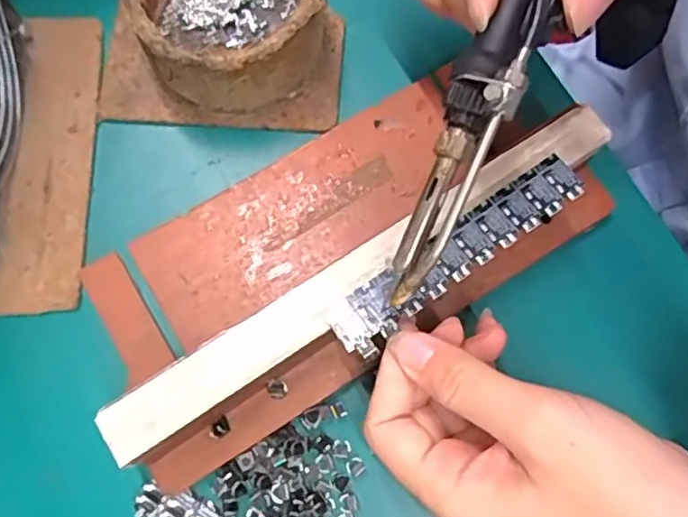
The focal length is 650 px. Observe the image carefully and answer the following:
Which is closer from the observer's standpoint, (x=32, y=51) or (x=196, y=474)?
(x=196, y=474)

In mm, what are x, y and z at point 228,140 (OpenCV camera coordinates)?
(-53, -55, 301)

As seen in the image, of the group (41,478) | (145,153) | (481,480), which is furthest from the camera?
(145,153)

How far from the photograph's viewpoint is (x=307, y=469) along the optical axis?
0.25 m

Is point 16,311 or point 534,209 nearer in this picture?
point 534,209

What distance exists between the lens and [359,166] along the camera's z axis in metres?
0.29

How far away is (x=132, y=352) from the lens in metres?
0.26

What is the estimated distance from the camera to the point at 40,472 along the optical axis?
25.9 centimetres

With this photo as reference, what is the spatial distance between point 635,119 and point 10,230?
1.060 ft

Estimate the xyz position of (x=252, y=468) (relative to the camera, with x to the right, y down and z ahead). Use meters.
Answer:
(-0.035, 0.081, 0.252)

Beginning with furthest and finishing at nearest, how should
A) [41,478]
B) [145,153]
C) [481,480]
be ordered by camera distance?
[145,153], [41,478], [481,480]

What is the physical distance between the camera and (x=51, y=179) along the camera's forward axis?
292 mm

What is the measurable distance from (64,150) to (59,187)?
1.8 centimetres

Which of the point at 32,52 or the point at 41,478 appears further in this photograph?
the point at 32,52

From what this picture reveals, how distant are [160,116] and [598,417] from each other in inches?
8.87

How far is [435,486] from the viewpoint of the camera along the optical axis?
0.21 metres

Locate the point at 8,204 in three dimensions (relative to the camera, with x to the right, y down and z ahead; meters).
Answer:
(-0.147, -0.024, 0.288)

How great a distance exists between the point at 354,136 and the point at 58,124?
0.445 ft

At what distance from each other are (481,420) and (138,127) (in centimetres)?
20.3

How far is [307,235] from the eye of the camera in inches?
10.95

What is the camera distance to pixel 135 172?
295 mm

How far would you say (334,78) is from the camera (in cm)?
30.5

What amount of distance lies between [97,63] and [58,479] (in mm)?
187
